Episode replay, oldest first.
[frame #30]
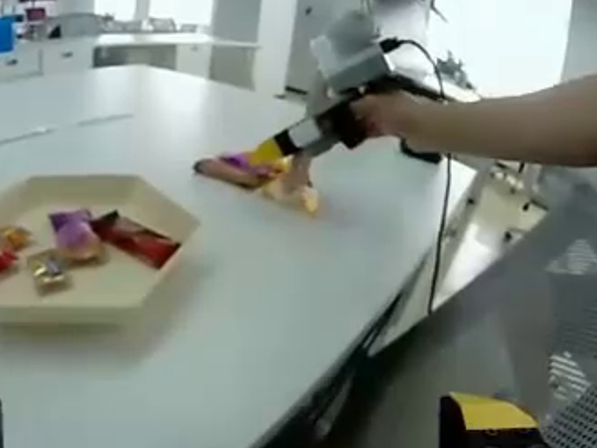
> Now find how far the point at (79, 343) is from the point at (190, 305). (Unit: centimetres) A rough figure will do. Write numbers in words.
nine centimetres
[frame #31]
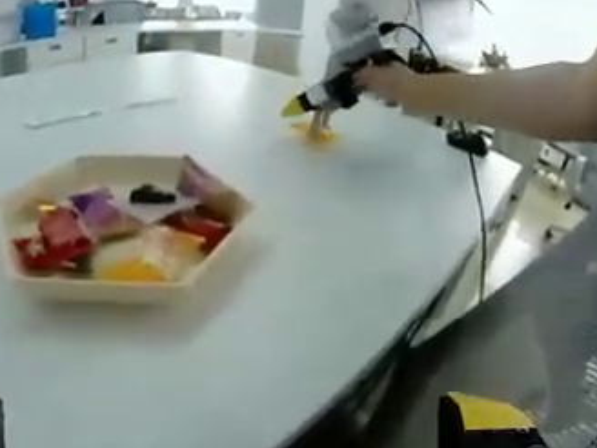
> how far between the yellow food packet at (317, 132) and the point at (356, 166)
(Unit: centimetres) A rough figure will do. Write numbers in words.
eight centimetres
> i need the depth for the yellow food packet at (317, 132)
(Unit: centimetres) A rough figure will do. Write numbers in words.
fifty-five centimetres
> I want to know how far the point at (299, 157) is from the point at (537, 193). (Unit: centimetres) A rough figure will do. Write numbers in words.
three hundred forty-six centimetres
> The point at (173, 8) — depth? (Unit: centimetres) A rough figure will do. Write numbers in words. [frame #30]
five hundred fifty-three centimetres
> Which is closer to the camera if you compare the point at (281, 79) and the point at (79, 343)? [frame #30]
the point at (79, 343)
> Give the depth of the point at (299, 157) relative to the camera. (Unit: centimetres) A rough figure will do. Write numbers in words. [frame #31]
fifty-one centimetres
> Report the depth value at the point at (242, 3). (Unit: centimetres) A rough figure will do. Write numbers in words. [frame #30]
three hundred ninety-nine centimetres
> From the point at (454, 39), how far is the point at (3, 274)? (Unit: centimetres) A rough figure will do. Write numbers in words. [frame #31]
one hundred seventeen centimetres
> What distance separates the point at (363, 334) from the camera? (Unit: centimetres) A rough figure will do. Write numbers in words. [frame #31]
twenty-six centimetres
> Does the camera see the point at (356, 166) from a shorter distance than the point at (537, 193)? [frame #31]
yes
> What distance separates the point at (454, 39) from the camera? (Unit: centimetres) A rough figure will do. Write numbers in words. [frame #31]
ninety-seven centimetres
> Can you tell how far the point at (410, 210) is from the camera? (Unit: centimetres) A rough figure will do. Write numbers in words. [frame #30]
fifty centimetres
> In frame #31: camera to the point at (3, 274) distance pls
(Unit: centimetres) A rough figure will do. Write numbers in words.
twenty-three centimetres
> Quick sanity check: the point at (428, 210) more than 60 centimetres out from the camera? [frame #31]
no
